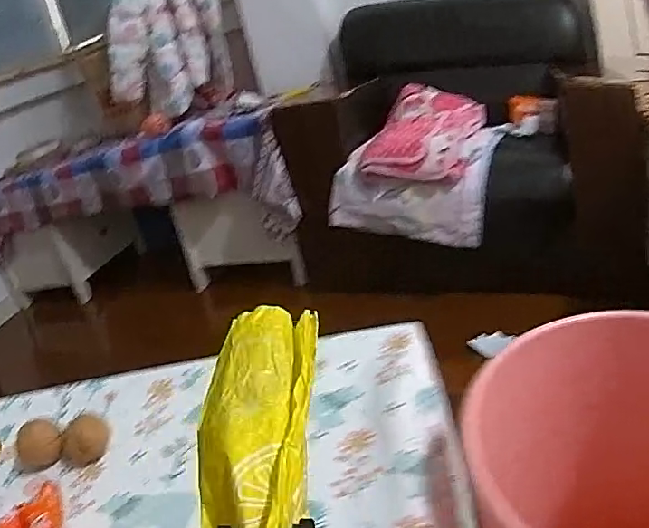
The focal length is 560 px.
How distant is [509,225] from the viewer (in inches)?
51.11

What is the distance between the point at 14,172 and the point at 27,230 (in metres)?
0.284

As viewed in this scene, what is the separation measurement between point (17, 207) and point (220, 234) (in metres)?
0.793

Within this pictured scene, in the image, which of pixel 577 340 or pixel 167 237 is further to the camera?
pixel 167 237

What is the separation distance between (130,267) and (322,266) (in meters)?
0.989

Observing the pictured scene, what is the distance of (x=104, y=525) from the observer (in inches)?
11.30

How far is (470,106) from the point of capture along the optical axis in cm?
149.7

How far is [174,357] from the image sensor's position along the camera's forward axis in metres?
1.455

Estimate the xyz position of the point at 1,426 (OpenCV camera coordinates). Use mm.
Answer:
(-270, 125, 396)

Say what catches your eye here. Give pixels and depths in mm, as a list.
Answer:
- yellow wrapper [261, 435]: 128 mm
- table [369, 362]: 383 mm

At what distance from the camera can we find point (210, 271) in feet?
6.173

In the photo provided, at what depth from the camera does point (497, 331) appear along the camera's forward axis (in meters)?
1.257

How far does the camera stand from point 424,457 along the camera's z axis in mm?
287

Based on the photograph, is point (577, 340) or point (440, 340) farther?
point (440, 340)

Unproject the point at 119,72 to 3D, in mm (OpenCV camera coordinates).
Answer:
(-627, -647, 1644)

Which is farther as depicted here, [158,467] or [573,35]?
[573,35]

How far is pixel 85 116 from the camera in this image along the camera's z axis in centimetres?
247.3

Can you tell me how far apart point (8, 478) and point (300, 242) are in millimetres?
1244
